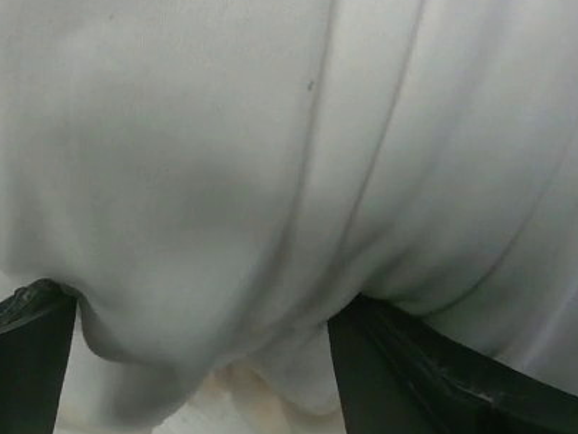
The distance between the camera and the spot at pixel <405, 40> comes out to 95 mm.
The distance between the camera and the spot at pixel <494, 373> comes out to 93 mm.
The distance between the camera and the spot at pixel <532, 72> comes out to 103 mm.
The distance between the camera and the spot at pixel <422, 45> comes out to 96 mm.
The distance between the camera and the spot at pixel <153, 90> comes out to 101 mm.
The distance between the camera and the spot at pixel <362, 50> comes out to 96 mm.
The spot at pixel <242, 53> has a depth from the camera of 98 mm.
